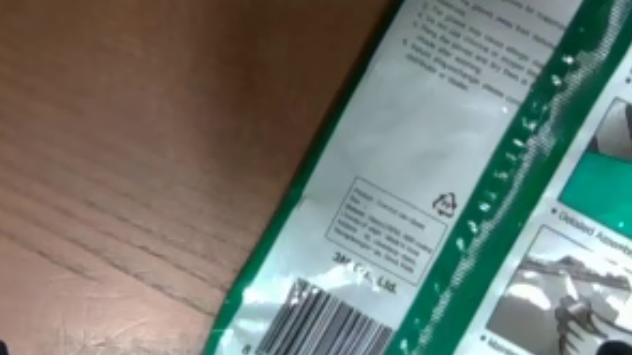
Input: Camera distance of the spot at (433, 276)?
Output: Roughly 22.6 cm from the viewpoint.
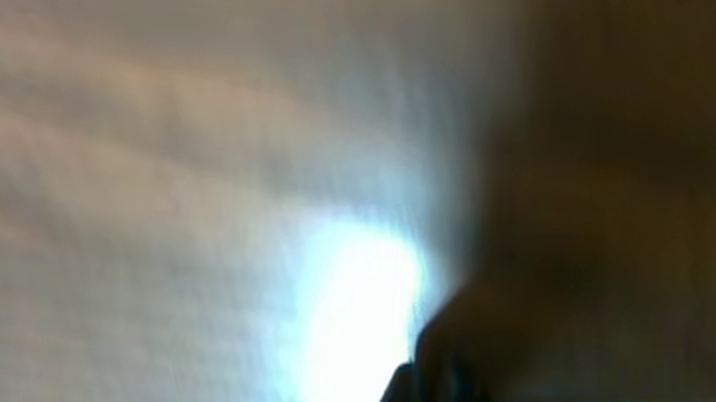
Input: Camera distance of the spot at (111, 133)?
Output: Roughly 10.2 cm from the viewpoint.
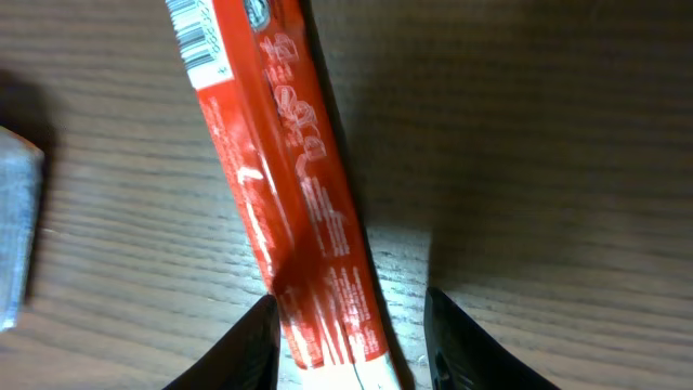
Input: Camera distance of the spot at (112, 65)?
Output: Roughly 9.5 cm from the viewpoint.
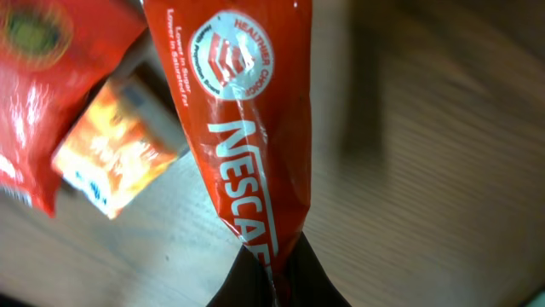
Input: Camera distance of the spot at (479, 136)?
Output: Roughly 14.4 cm from the viewpoint.
